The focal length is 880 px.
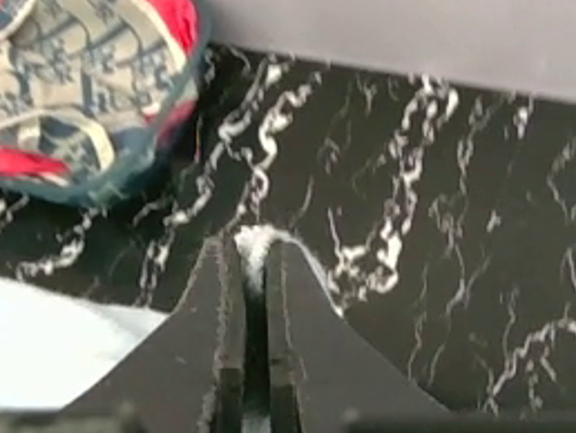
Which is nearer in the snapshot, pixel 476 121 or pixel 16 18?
pixel 476 121

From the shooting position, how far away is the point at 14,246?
813 mm

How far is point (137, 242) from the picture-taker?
780 millimetres

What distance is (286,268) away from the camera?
0.126m

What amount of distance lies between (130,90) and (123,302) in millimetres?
214

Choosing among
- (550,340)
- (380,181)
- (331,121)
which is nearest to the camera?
(550,340)

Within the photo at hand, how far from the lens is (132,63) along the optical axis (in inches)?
33.59

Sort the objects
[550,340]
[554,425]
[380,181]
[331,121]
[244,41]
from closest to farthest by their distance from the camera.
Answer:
1. [554,425]
2. [550,340]
3. [380,181]
4. [331,121]
5. [244,41]

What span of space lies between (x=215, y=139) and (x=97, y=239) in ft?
0.469

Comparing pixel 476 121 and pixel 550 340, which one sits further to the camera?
pixel 476 121

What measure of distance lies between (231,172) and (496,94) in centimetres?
24.6

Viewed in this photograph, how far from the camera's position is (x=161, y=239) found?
2.541 feet

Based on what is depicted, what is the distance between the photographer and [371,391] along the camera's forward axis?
8.5cm

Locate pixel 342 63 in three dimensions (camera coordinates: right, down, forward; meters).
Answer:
(0.052, -0.147, 0.831)

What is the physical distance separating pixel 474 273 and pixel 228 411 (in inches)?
24.38

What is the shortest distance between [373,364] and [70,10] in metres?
0.849

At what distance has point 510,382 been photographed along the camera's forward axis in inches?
24.85

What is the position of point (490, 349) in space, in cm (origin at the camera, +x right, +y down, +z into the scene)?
(14.6, 9.5, 64.7)

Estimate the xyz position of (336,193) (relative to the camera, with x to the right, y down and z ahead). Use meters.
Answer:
(0.041, -0.021, 0.753)

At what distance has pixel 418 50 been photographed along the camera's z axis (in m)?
0.770

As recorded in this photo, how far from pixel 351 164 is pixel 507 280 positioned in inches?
6.83

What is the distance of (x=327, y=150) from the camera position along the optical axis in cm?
78.1
